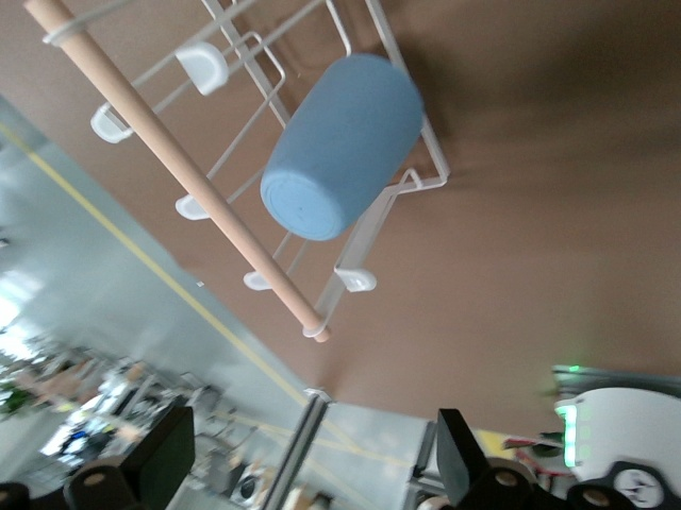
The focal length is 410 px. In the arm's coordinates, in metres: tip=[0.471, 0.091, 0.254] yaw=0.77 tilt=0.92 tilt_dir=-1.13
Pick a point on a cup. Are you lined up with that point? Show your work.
Cup: pixel (341, 146)
Going straight down, the gripper lands at: (462, 87)
Gap right in the image ≈ -0.046 m
Gap up in the image ≈ 0.020 m (as if seen from straight overhead; perspective puts the point's pixel below the landing spot)
Image right, in the arm's axes = (cos(yaw), sin(yaw)) = (cos(0.77), sin(0.77)) = (0.718, 0.696)
Image up, in the arm's axes = (-sin(yaw), cos(yaw)) = (-0.696, 0.718)
Move = gap right × image right + gap up × image up = -0.046 × (0.718, 0.696) + 0.020 × (-0.696, 0.718) = (-0.047, -0.018) m
Target = tip + move = (0.471, 0.091) + (-0.047, -0.018) = (0.424, 0.073) m
Distance to move = √((-0.047)² + (-0.018)²) = 0.050 m
Lined up (within 0.02 m)? 0.050 ≥ 0.02, so no
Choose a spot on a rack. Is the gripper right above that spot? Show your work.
Rack: pixel (420, 160)
Going straight down, the gripper lands at: (462, 87)
Gap right in the image ≈ -0.021 m
Gap up in the image ≈ -0.075 m
Image right, in the arm's axes = (cos(yaw), sin(yaw)) = (cos(0.77), sin(0.77)) = (0.718, 0.696)
Image up, in the arm's axes = (-sin(yaw), cos(yaw)) = (-0.696, 0.718)
Move = gap right × image right + gap up × image up = -0.021 × (0.718, 0.696) + (-0.075) × (-0.696, 0.718) = (0.037, -0.068) m
Target = tip + move = (0.471, 0.091) + (0.037, -0.068) = (0.508, 0.023) m
Distance to move = √(0.037² + (-0.068)²) = 0.077 m
Lined up (within 0.02 m)? 0.077 ≥ 0.02, so no
